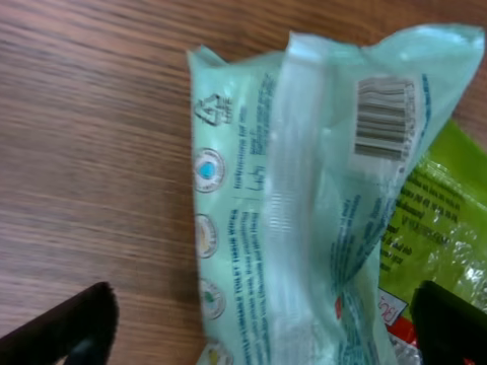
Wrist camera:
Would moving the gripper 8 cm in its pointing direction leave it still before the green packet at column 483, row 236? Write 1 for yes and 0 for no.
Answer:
0
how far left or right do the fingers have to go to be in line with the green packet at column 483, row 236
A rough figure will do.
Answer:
9 cm to the right
